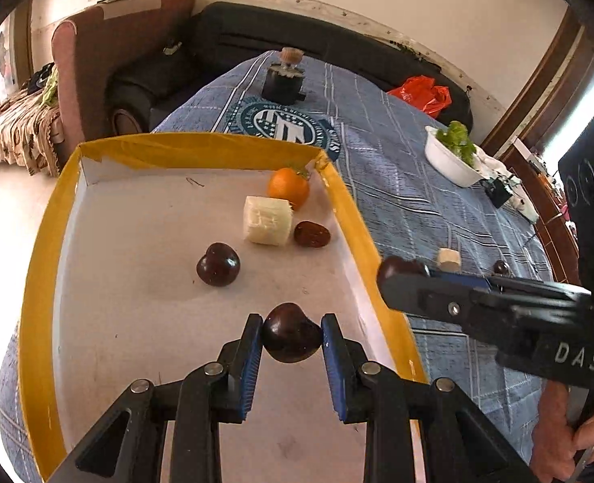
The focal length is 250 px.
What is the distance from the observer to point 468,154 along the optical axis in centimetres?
37.1

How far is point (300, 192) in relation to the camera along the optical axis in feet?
0.688

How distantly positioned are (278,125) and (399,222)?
0.648 feet

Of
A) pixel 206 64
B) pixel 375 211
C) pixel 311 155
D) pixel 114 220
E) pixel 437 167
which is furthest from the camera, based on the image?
pixel 206 64

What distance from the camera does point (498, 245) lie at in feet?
1.125

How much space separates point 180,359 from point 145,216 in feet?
0.365

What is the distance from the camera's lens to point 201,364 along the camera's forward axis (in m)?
0.128

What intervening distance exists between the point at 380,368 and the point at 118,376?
142 millimetres

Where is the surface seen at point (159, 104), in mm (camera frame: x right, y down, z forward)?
(-628, -647, 892)

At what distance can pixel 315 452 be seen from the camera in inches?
4.57

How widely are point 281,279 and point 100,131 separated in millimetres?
1355

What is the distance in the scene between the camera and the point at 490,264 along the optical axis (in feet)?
0.993

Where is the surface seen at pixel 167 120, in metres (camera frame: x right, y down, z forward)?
(-0.159, -0.153, 0.252)

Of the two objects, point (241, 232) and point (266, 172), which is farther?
point (266, 172)

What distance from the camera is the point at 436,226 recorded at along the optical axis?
284 mm

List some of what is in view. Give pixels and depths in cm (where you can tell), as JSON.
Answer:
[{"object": "orange", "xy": [289, 186], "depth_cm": 20.5}, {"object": "brown-red date", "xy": [312, 235], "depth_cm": 19.7}, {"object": "yellow-rimmed tray", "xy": [43, 267]}, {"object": "dark plum", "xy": [291, 332], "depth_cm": 10.8}]

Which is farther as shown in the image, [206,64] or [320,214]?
[206,64]

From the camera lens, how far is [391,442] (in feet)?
0.143
